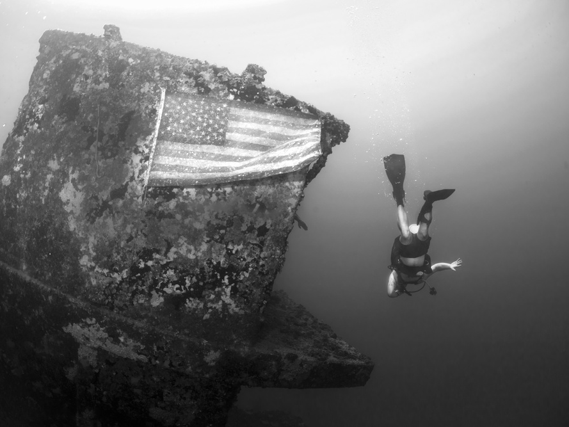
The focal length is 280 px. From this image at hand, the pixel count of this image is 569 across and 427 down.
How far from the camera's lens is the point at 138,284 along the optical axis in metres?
1.98

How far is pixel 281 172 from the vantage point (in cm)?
209

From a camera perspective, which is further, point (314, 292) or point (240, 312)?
point (314, 292)

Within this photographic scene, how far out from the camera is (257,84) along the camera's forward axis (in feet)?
7.38

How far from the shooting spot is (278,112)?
2241mm

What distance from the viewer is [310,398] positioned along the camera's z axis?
13.0 meters

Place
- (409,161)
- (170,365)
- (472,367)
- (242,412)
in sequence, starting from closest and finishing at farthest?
(170,365) < (242,412) < (472,367) < (409,161)

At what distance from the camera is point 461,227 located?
4426 cm

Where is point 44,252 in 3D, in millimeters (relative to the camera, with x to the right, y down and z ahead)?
(-1877, 304, 2122)

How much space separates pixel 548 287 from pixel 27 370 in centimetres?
4500

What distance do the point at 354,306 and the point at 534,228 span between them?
35124 mm

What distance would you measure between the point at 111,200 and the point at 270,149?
1.24 metres

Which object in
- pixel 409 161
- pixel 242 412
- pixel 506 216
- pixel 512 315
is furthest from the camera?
pixel 409 161

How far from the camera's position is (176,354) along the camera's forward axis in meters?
1.98

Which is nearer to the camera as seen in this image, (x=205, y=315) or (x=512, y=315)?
(x=205, y=315)

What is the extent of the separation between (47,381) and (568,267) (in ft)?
167

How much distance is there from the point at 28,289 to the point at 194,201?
153 centimetres

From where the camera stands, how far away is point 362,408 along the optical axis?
1298 cm

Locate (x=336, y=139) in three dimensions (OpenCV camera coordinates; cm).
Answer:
(46, -66, 249)

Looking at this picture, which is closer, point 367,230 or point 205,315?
point 205,315

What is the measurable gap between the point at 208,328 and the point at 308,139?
1.65 meters

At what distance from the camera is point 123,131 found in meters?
2.08

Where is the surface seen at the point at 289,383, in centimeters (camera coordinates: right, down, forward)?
(4, 137, 224)
